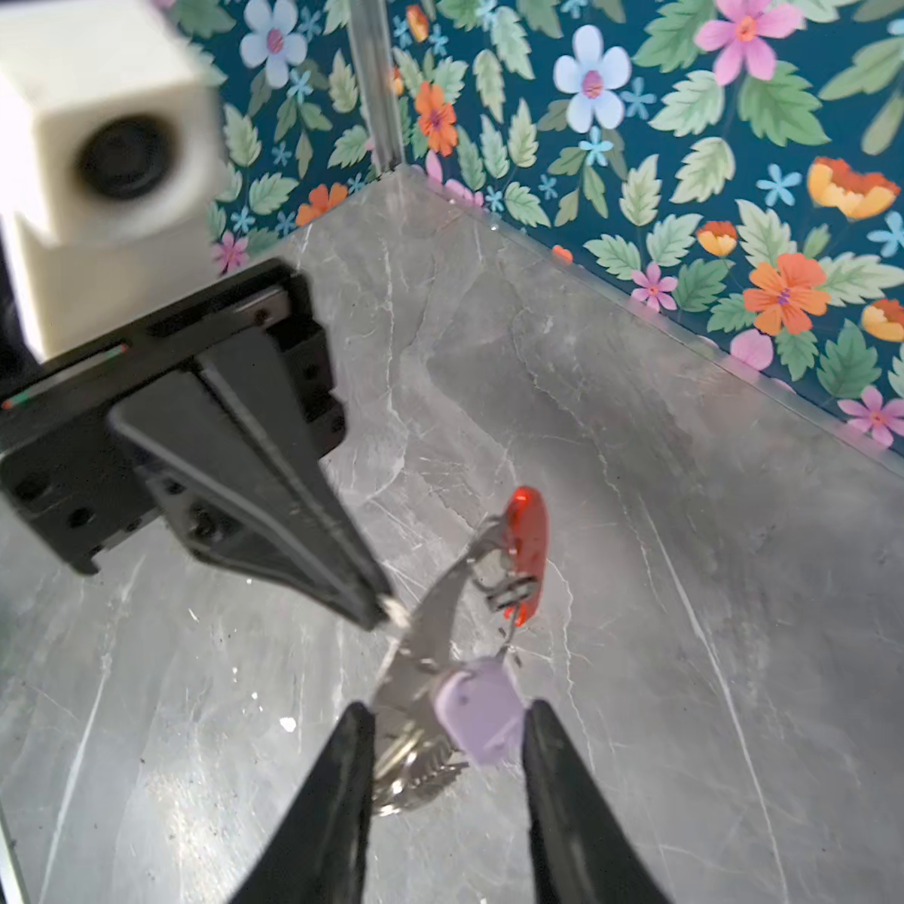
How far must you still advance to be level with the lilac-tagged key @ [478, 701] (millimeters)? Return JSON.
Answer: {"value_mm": 9}
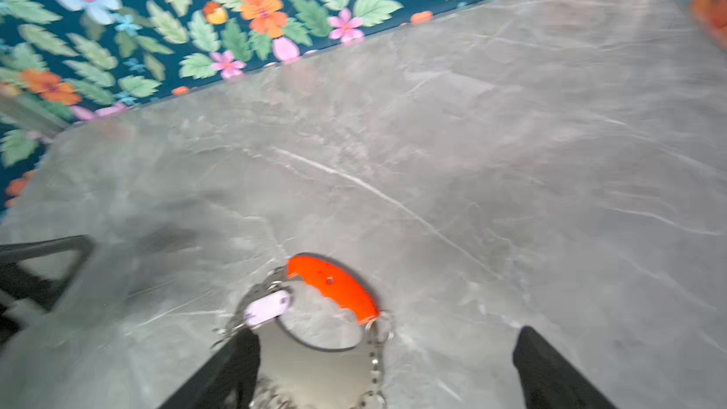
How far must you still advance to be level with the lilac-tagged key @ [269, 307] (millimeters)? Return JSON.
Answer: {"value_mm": 160}
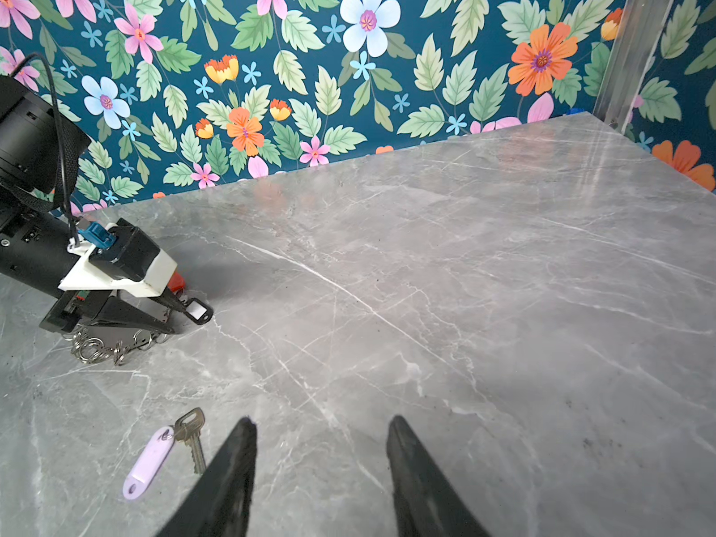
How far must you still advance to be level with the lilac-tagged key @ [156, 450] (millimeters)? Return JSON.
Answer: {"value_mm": 91}
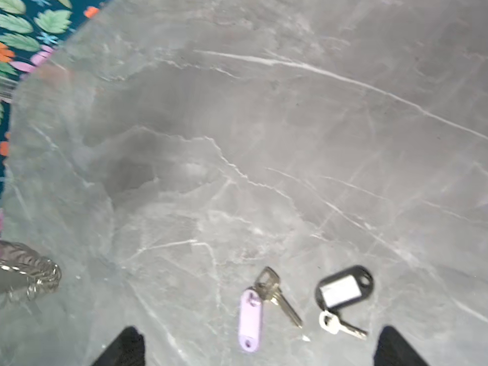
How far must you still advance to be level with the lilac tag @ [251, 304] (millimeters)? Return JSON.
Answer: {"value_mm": 148}
